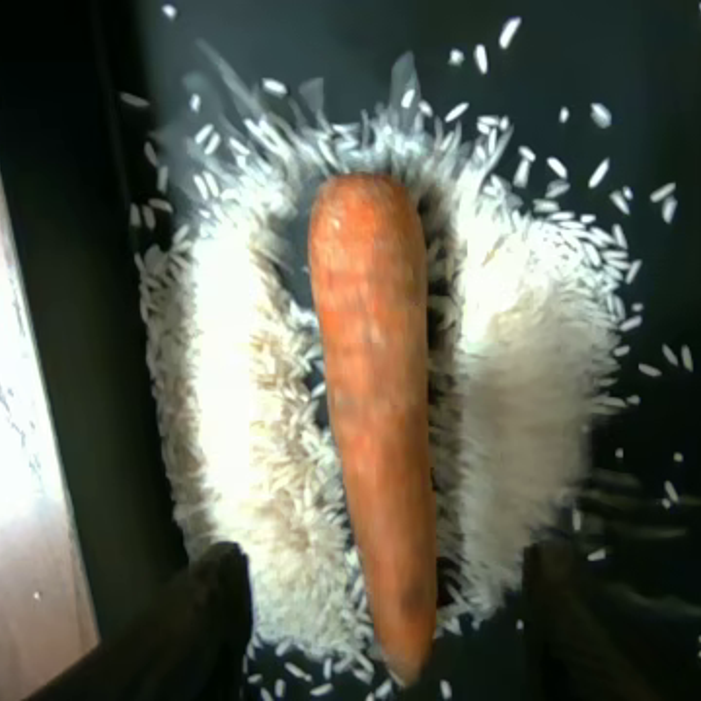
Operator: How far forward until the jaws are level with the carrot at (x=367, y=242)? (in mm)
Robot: 71 mm.
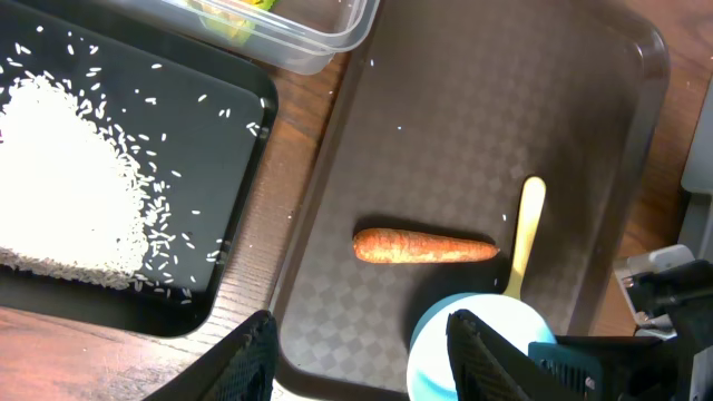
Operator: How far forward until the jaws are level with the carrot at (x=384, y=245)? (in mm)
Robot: 168 mm.
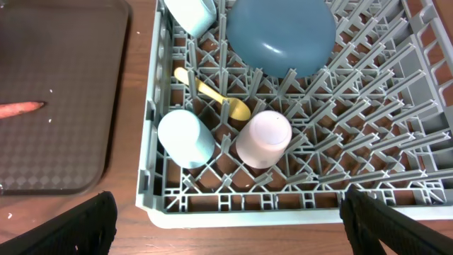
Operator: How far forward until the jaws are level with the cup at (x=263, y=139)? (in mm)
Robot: 188 mm.
